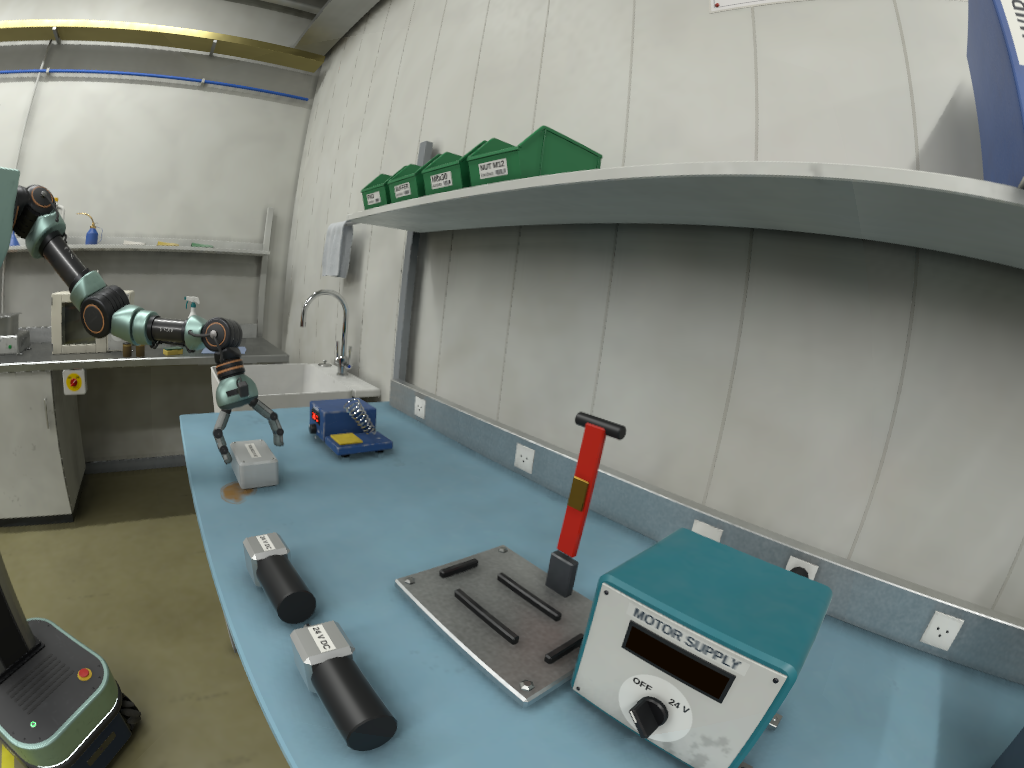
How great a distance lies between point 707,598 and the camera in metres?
0.35

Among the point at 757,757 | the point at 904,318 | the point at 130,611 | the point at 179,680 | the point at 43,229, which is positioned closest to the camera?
the point at 757,757

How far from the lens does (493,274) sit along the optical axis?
47.76 inches

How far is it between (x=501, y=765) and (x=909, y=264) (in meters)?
0.84

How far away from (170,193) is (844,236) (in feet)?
10.34

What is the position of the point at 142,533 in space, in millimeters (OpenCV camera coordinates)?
(-1838, 743, 1681)

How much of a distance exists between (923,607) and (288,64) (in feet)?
12.15

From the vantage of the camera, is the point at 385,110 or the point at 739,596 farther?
the point at 385,110

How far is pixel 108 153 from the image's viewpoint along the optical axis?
1725 millimetres

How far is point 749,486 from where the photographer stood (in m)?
0.73

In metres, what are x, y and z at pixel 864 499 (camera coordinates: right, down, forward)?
(0.570, 0.187, 0.574)

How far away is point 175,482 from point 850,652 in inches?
123.39

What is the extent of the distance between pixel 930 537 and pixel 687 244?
683 millimetres

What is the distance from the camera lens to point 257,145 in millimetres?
2377

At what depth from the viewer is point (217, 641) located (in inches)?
48.44

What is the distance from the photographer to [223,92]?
2.10 metres

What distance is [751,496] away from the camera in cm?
72.8

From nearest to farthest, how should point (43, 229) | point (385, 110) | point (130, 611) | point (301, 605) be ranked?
point (301, 605) < point (43, 229) < point (130, 611) < point (385, 110)

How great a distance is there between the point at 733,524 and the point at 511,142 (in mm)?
1072

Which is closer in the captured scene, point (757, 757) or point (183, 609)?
point (757, 757)

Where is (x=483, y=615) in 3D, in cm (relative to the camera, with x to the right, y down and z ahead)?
(-3.4, 28.0, 50.7)

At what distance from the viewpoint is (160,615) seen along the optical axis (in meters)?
1.24

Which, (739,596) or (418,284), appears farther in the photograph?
(418,284)
